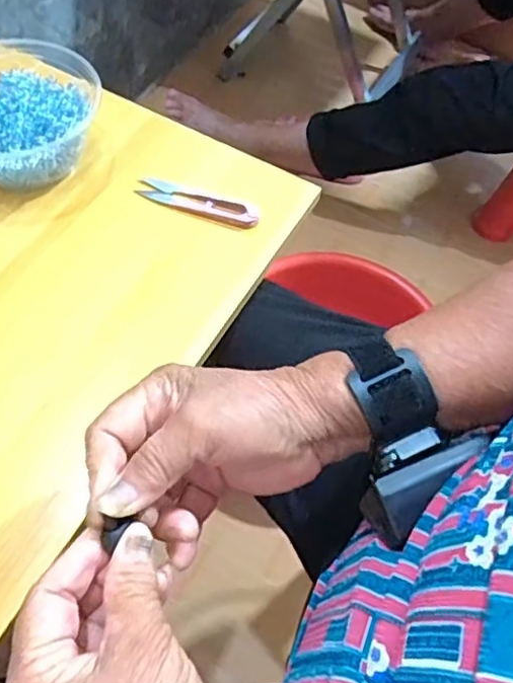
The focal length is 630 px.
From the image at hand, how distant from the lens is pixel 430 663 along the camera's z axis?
229mm

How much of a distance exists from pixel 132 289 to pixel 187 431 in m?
0.22

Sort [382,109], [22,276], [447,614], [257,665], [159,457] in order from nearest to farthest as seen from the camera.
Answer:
1. [447,614]
2. [159,457]
3. [22,276]
4. [257,665]
5. [382,109]

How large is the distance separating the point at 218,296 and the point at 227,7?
45.05 inches

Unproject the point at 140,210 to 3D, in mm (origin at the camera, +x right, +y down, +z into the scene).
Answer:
(-94, -106, 503)

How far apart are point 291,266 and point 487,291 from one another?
2.183ft

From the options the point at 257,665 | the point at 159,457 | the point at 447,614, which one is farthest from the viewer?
the point at 257,665

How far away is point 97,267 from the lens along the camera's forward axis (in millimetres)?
480

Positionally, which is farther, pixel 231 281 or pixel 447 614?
pixel 231 281

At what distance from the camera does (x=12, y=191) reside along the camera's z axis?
19.06 inches

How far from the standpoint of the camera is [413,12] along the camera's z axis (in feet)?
4.50

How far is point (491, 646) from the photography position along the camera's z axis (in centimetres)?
20.1

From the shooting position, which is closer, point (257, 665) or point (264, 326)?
point (264, 326)

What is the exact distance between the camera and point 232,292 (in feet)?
1.57

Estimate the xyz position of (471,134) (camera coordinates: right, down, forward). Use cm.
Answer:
(32.4, -31.2, 94.3)

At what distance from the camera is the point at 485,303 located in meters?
0.32

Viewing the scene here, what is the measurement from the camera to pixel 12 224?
47.5cm

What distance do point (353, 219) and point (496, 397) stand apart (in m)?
0.90

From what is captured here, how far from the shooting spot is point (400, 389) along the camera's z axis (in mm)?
302

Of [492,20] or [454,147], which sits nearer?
[454,147]

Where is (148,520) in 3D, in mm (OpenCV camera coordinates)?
(-52, 86, 304)

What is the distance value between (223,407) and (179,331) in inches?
7.45

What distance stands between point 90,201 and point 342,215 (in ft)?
2.45
